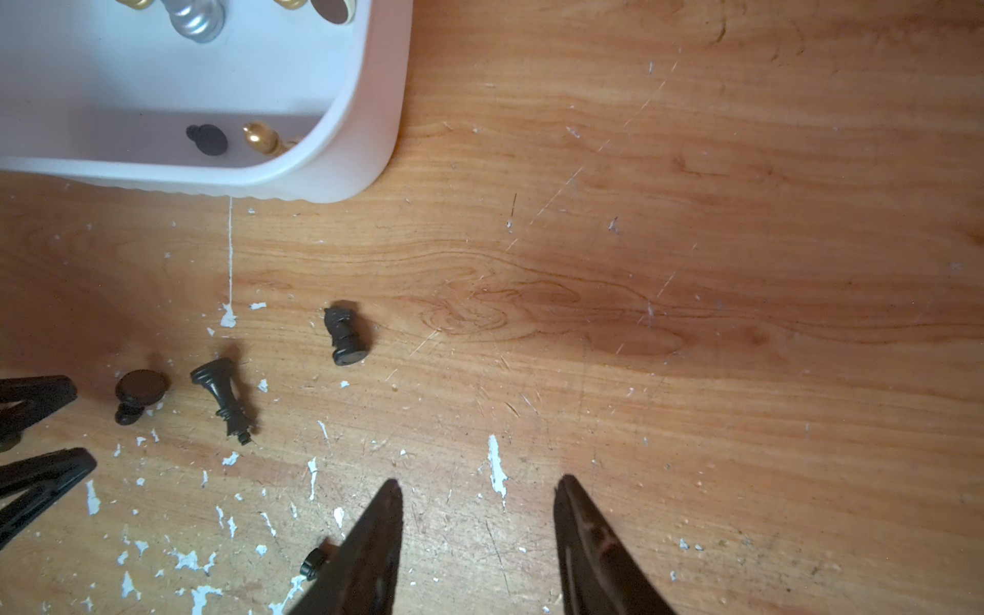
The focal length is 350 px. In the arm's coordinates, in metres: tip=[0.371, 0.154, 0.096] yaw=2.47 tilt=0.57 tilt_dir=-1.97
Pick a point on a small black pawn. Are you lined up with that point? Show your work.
Small black pawn: at (141, 387)
Where the gripper would land: (509, 420)
Error right in the picture ≈ -0.210 m
Error up in the picture ≈ 0.011 m
Picture right, in the arm's axes = (cos(yaw), sin(yaw)) = (cos(2.47), sin(2.47)) = (-0.783, 0.622)
Picture up, in the arm's axes = (-sin(yaw), cos(yaw)) = (-0.622, -0.783)
Move = error right · picture right + error up · picture up = -0.210 · (-0.783, 0.622) + 0.011 · (-0.622, -0.783) = (0.158, -0.139) m
New position = tip + move = (0.371, 0.154) + (0.158, -0.139) = (0.529, 0.015) m
Distance to move = √(0.158² + (-0.139)²) = 0.210 m
Lined up (within 0.02 m)? 0.210 ≥ 0.02, so no
